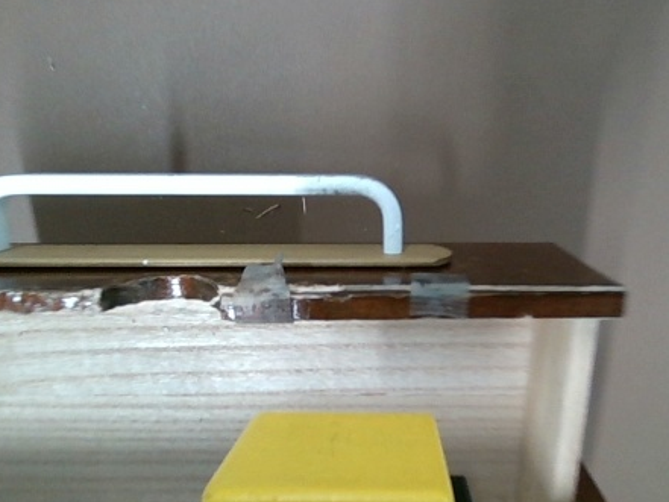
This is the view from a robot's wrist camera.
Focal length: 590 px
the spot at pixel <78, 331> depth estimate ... 0.28m.
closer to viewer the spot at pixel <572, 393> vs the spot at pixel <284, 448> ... The spot at pixel <284, 448>.
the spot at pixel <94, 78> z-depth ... 0.37m.
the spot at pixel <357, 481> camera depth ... 0.12m.
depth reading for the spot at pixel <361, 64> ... 0.36m.
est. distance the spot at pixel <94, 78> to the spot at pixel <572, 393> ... 0.32m.
